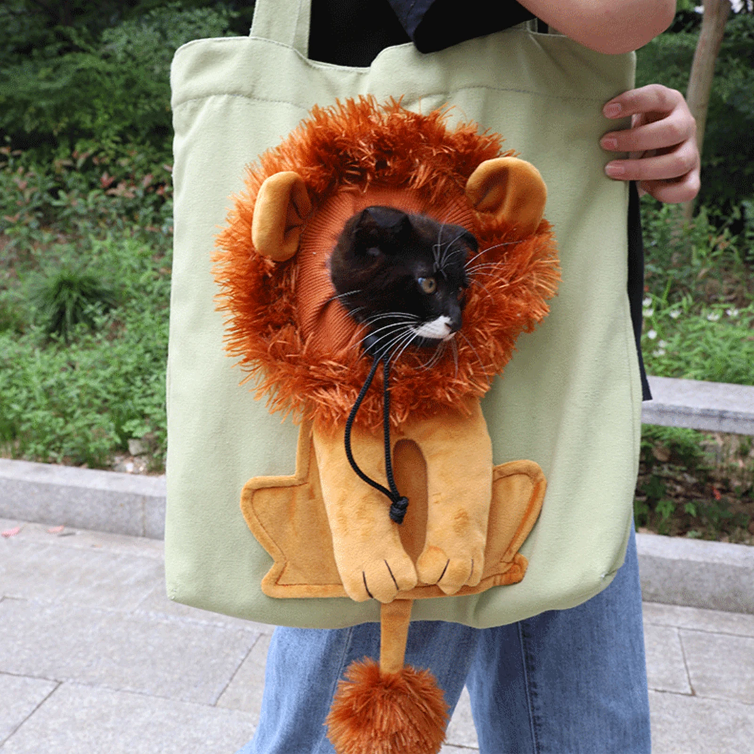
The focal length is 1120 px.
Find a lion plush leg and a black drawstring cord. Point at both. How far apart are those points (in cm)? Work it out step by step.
Lion plush leg: pixel (455, 498), depth ≈ 86.6 cm
Black drawstring cord: pixel (393, 490), depth ≈ 85.6 cm
Gap in the image plane ≈ 4.9 cm
Depth gap = 86.6 − 85.6 = 1.0 cm
Total distance = √(gap in the image plane² + depth gap²) = √(4.9² + 1.0²) = 5.0 cm
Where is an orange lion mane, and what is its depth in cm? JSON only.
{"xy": [439, 194], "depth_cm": 85.8}
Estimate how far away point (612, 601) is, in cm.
102.9
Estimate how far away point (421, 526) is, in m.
0.887
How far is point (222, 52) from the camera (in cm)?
90.7
